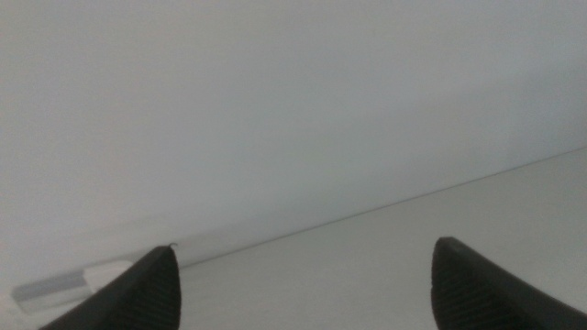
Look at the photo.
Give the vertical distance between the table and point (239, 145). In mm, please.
Its height is 188 millimeters.
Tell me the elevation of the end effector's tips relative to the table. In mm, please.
I'd estimate 377 millimeters.
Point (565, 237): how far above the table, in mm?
Its height is 0 millimeters.
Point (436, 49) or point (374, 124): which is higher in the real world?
Point (436, 49) is higher.
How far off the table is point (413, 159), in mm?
It's 79 millimeters up.
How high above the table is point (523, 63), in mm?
Its height is 199 millimeters.
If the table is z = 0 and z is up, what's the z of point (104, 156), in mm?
It's 223 millimeters up.
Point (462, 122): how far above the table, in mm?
Its height is 124 millimeters.
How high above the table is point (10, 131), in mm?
It's 281 millimeters up.
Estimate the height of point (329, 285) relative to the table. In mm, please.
Its height is 0 millimeters.
